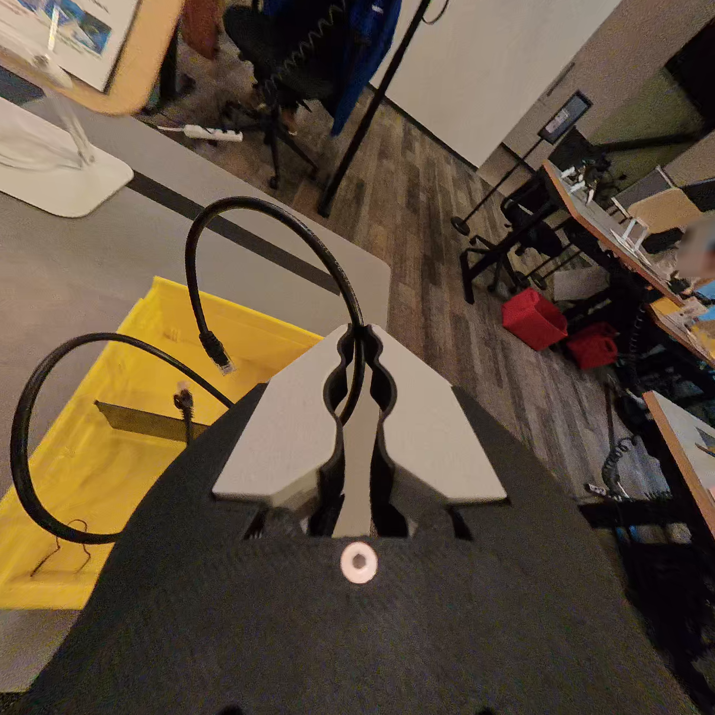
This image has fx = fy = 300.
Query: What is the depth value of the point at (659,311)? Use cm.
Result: approximately 228.9 cm
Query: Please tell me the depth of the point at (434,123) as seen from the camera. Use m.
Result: approximately 3.810 m
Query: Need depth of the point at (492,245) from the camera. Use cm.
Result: approximately 271.4 cm
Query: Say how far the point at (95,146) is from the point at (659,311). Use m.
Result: approximately 3.274 m
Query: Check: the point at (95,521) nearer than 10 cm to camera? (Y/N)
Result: N
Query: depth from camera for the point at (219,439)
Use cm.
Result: approximately 7.6 cm
